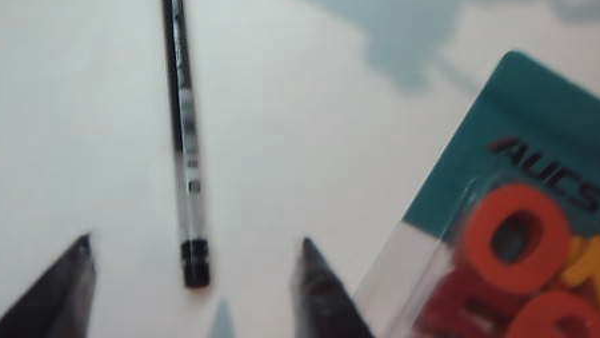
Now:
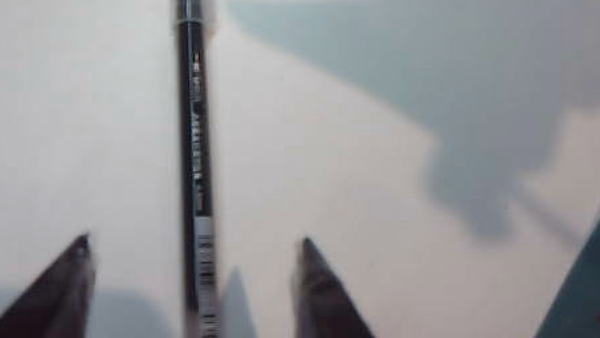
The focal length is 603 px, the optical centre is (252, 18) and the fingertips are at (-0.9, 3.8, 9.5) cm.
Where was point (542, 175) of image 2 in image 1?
[450, 47]
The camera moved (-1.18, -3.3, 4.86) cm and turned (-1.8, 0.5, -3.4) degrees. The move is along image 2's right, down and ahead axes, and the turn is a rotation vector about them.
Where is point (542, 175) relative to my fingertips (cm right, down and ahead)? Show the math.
Same point in image 1: (450, 47)
Lens distortion: small
Without the rotation = (450, 47) rotated by (1.8, -0.5, 3.4) degrees = (442, 39)
Shift in y = 39 - 175 = -136 px
Pixels from centre = 39 - 18 = 21 px
Depth = (focal length · move down - pixels from centre · move ahead) / shift = (603 · (-3.3) - 21 · 4.86) / (-136) = (-1989.9 - 102.06) / (-136) = -2091.96 / (-136) = 15.4 cm
Right of the camera = (x - centre x) · depth / focal length = (542 - 252) · 15.4 / 603 = 7.4 cm
Down from the camera = (y - centre y) · depth / focal length = (175 - 18) · 15.4 / 603 = 4.0 cm
Offset = (right, down, depth) - fingertips = (7.4, 4.0, 15.4) - (-0.9, 3.8, 9.5) = (8.3, 0.2, 5.9) cm
Is that point where the fingertips would close? no
